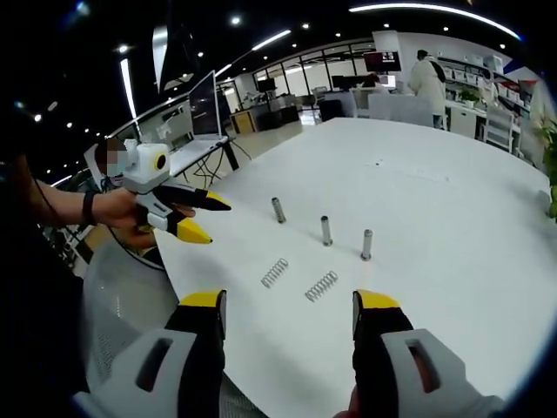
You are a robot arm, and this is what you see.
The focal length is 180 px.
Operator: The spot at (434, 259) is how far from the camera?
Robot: Close to 219 mm.
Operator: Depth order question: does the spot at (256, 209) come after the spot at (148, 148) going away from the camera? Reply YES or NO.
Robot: YES
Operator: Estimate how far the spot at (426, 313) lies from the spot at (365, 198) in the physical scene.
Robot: About 277 mm.
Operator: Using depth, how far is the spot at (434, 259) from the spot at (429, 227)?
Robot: Somewhere around 75 mm.
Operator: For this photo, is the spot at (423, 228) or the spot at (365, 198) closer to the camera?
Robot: The spot at (423, 228), I think.
